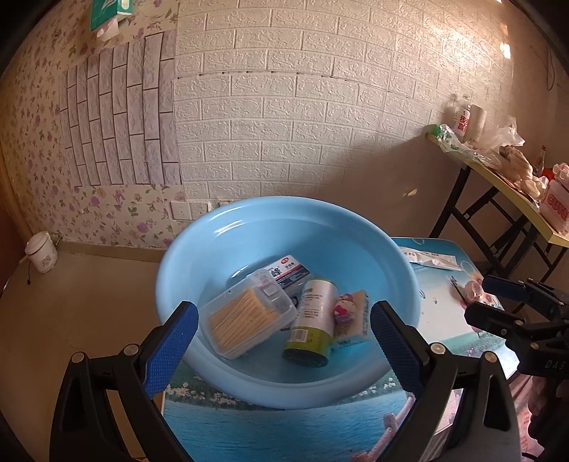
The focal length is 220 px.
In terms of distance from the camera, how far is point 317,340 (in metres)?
0.188

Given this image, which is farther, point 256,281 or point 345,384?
point 256,281

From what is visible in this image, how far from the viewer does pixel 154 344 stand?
0.070 m

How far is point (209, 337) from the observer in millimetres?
202

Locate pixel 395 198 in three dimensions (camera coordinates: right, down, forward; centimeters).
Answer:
(45.6, -17.4, 79.9)

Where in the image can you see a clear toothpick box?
(245,320)

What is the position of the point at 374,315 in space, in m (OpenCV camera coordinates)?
(0.048, 0.039, 0.103)

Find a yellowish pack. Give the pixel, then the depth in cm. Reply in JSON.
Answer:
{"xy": [356, 327], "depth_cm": 20.1}

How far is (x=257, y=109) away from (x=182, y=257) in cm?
57.2

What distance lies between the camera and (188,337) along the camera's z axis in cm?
9.5

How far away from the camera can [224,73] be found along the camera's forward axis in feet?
1.641

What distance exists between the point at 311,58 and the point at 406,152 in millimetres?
468

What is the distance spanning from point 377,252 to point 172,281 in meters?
0.225

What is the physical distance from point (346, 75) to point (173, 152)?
633mm

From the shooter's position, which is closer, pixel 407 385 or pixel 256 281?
pixel 407 385

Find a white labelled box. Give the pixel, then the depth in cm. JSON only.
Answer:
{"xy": [288, 272], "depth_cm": 28.1}

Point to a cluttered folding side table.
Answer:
[498, 171]

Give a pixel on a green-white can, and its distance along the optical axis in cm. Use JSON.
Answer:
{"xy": [313, 320], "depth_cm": 20.4}

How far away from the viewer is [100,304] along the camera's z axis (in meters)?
0.793

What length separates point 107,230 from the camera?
0.870m

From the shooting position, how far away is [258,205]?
0.914 ft

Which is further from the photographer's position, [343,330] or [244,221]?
[244,221]

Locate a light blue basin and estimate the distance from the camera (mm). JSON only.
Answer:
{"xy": [171, 270], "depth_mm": 183}
